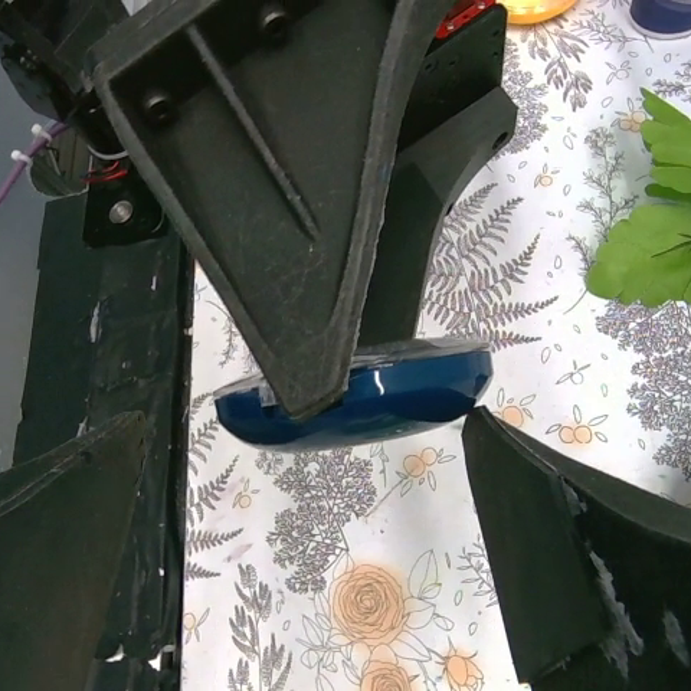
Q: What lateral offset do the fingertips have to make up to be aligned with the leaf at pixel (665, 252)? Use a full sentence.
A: The arm's lateral step to align the jaws with the leaf at pixel (665, 252) is 0.199 m right.
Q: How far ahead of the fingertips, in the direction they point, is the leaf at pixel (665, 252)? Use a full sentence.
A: Along the tool axis, the leaf at pixel (665, 252) sits beyond the tool tip by 0.163 m.
